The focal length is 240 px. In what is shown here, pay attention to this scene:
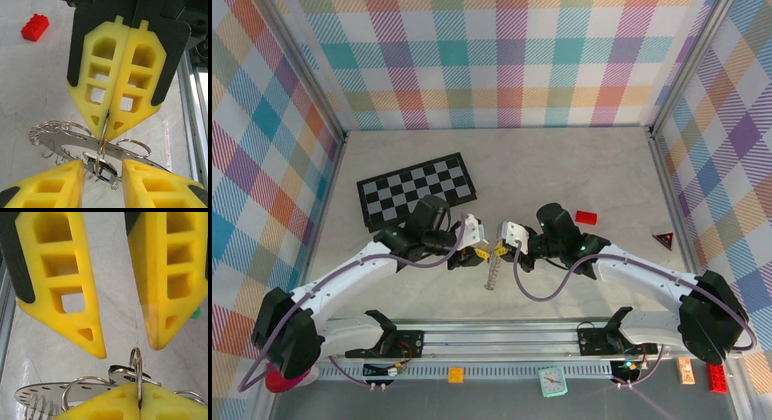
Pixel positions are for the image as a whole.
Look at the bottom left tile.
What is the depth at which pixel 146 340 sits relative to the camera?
0.28 metres

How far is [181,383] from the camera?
0.816 feet

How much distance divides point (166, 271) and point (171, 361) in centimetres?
20.1

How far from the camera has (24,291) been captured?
0.08 metres

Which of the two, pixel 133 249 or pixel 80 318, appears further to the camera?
pixel 133 249

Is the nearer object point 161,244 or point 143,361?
point 161,244

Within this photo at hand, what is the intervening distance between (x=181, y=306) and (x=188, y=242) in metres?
0.02

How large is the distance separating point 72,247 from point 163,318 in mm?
42

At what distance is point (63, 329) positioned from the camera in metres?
0.09

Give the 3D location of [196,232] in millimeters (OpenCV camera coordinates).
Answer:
(32, -29, 78)

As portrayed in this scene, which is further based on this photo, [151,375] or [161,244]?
[151,375]

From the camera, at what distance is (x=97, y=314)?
0.08 metres

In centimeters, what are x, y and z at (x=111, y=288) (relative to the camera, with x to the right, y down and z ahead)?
(1.0, -3.8, 32.5)

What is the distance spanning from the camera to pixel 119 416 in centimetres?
7.2

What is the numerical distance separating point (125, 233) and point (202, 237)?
328 mm

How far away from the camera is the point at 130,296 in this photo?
1.036ft

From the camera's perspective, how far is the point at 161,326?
9.0 centimetres
